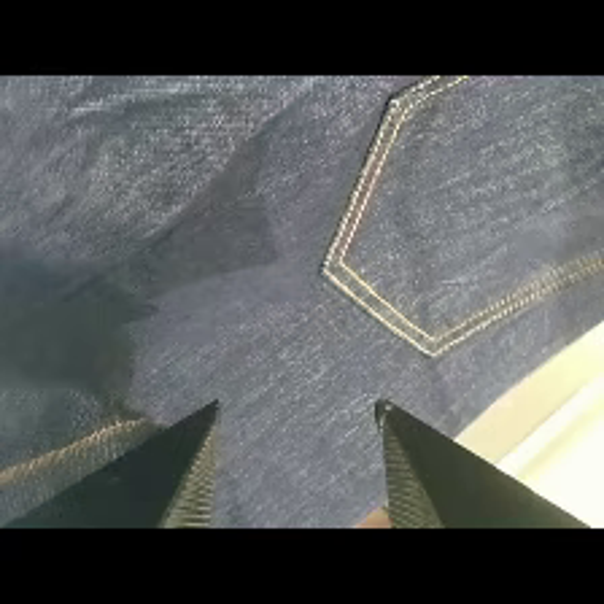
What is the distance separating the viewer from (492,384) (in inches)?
11.60

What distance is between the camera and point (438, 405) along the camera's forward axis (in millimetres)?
285

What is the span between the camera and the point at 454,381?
28.3cm

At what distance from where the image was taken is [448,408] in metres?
0.288

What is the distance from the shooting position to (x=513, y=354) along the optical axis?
0.293 m

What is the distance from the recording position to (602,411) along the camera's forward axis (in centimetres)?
33.7
